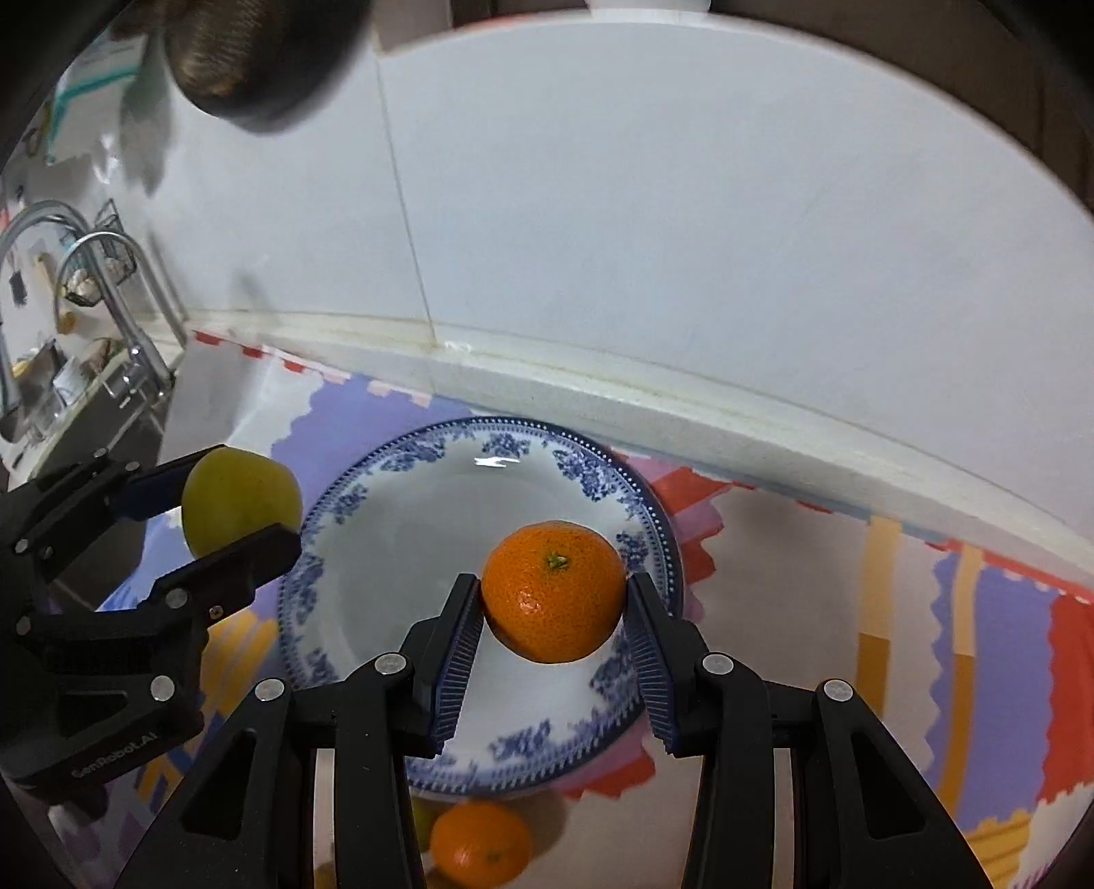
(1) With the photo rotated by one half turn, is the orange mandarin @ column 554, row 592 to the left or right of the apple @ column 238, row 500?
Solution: Left
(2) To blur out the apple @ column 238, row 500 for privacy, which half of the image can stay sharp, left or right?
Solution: Right
